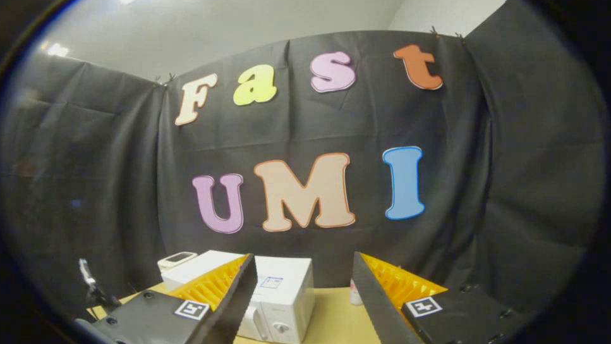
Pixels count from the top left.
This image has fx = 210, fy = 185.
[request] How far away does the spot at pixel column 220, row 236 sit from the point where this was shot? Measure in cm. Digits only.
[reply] 84.3
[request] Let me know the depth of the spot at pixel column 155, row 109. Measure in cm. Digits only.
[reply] 91.3
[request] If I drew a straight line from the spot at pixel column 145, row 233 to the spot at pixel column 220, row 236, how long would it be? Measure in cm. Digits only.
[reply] 45.3
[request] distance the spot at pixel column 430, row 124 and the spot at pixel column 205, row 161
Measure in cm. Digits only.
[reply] 99.2
